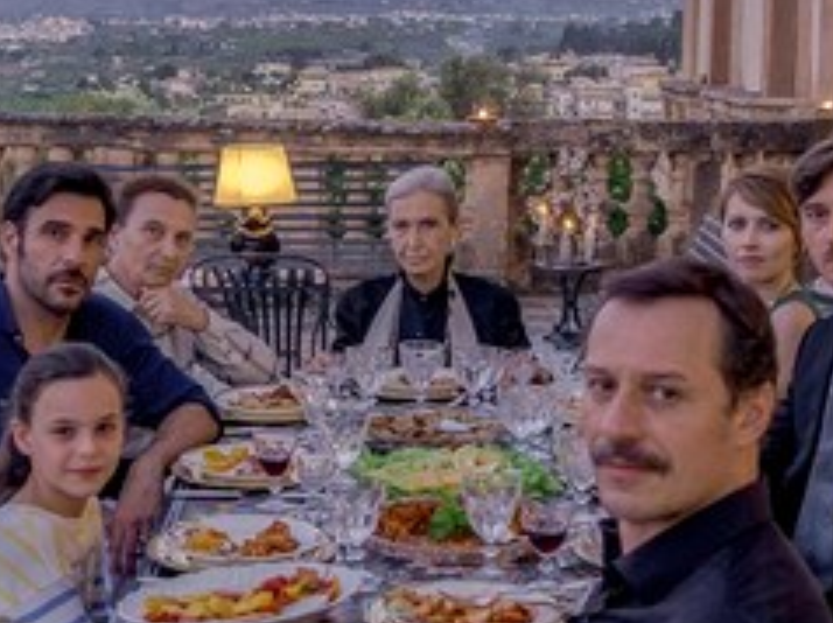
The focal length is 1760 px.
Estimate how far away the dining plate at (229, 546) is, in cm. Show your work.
Endpoints: (146, 554), (328, 539)
True size ≈ 35.7 cm
Size in pixels = sqrt((328 - 146)^2 + (554 - 539)^2) = 183 px
Depth = focal length * true size / size in pixels = 1760 * 35.7 / 183 = 343.3 cm
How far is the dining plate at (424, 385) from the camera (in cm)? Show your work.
Endpoints: (374, 388), (464, 388)
True size ≈ 24.5 cm
Size in pixels = 464 - 374 = 90 px
Depth = focal length * true size / size in pixels = 1760 * 24.5 / 90 = 479.1 cm
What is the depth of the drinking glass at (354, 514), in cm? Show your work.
Endpoints: (351, 479), (351, 560)
True size ≈ 16.0 cm
Size in pixels = 560 - 479 = 81 px
Depth = focal length * true size / size in pixels = 1760 * 16.0 / 81 = 347.7 cm
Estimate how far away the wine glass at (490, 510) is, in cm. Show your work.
Endpoints: (491, 470), (491, 561)
True size ≈ 17.0 cm
Size in pixels = 561 - 470 = 91 px
Depth = focal length * true size / size in pixels = 1760 * 17.0 / 91 = 328.8 cm
